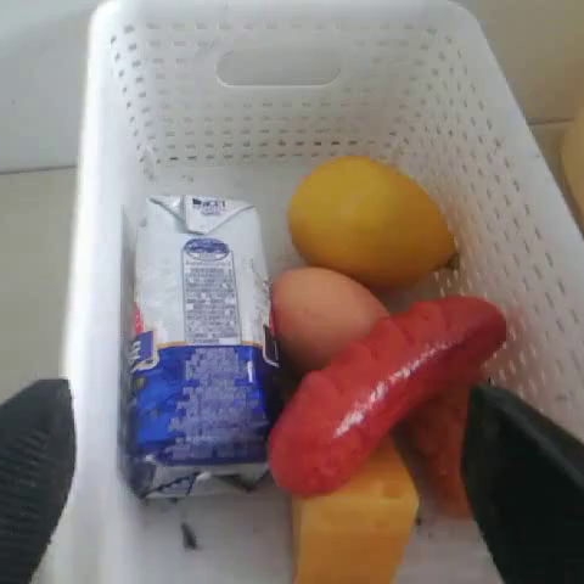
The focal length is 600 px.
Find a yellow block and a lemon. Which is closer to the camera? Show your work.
Yellow block: pixel (354, 524), depth ≈ 16.8 cm
Lemon: pixel (366, 220), depth ≈ 22.6 cm
Compare the depths: 16.8 < 22.6
Closer to the camera: yellow block
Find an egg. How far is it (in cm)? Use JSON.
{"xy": [321, 314], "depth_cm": 21.4}
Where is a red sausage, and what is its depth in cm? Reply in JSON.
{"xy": [387, 391], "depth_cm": 17.4}
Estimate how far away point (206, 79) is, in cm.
25.6
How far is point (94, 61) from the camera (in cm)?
20.4
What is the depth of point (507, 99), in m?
0.211
